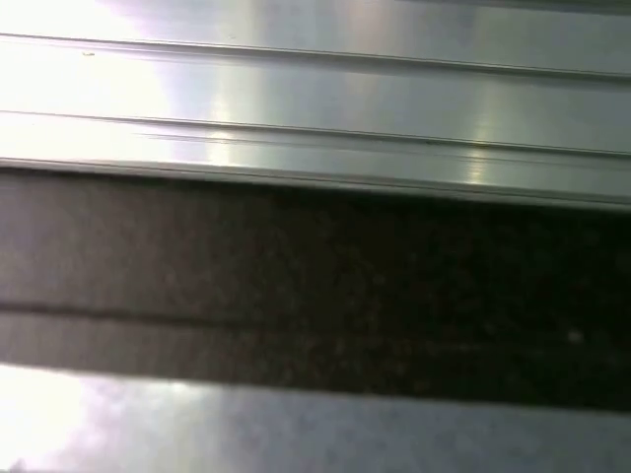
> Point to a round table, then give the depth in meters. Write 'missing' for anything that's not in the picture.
missing
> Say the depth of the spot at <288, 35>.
About 0.198 meters from the camera.
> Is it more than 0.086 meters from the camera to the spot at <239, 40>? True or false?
True
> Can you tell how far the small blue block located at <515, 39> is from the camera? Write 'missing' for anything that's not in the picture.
missing
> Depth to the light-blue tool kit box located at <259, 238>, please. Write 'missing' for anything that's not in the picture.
missing
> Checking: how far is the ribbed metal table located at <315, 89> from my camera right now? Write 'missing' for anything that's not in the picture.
0.200 meters.
